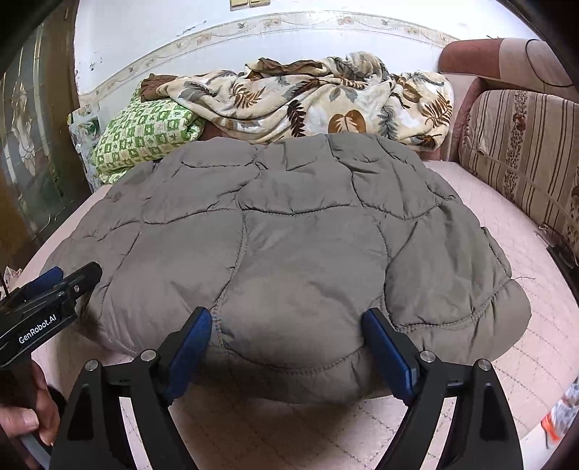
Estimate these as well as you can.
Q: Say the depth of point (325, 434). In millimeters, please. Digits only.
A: 114
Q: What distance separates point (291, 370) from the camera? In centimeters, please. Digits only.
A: 9.5
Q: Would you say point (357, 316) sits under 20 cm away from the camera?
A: yes
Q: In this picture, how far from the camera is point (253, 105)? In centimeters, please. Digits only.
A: 56.7
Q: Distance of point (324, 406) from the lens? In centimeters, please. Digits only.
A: 13.0
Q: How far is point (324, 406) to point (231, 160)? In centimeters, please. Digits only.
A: 25.7
